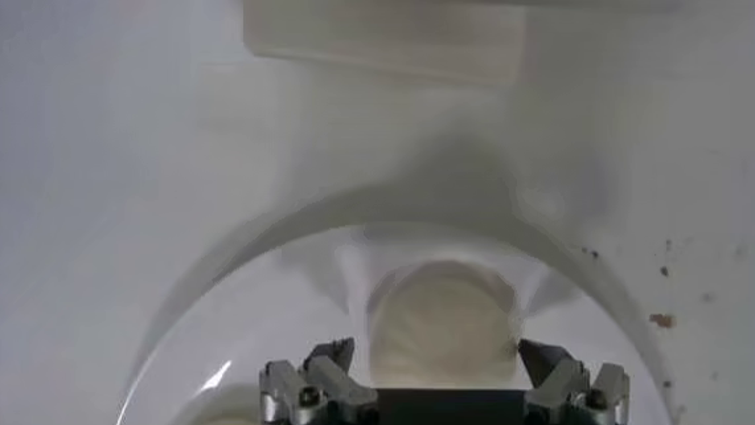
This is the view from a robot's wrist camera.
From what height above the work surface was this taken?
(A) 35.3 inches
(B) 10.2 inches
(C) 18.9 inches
B

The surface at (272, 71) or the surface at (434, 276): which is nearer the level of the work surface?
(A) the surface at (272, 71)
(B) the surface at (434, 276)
A

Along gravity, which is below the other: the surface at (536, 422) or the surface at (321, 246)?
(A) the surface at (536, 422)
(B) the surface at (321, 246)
B

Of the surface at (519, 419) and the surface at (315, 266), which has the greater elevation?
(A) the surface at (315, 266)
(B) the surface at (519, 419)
B

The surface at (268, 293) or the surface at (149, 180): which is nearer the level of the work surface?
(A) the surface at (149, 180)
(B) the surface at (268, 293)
A

